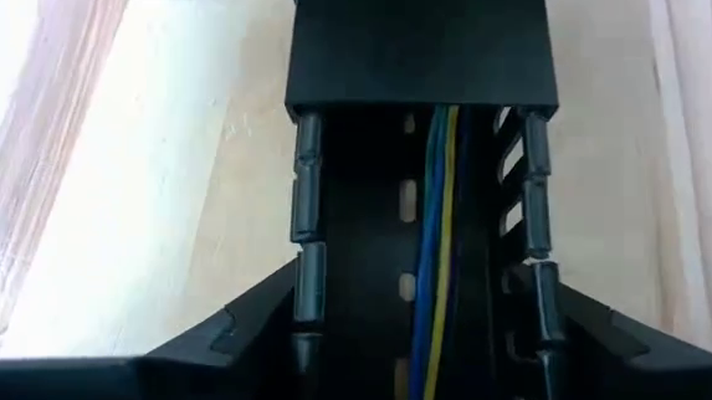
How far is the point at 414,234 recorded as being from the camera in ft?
0.327

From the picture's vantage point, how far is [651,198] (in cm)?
11.0

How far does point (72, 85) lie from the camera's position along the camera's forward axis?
0.129 meters

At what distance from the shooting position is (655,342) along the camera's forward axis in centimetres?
6.1

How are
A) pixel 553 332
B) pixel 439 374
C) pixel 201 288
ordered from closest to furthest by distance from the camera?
pixel 553 332 → pixel 439 374 → pixel 201 288

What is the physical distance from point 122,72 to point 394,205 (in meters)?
0.098

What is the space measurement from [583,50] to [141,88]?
0.460ft

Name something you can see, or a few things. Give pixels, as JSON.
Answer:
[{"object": "cables", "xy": [434, 263]}]

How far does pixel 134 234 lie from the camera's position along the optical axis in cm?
11.4

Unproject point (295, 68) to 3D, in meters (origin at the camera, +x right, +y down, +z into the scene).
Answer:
(-0.012, -0.026, 0.080)

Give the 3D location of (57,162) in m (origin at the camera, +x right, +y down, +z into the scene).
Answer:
(-0.089, -0.011, 0.121)

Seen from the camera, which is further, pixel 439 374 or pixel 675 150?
pixel 675 150

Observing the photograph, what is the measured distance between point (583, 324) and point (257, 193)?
0.282ft

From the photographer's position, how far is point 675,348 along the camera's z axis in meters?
0.059

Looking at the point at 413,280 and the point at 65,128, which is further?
the point at 65,128

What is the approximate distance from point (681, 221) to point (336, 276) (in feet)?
0.317

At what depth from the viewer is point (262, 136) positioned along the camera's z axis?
0.121 meters

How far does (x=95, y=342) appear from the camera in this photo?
105 millimetres
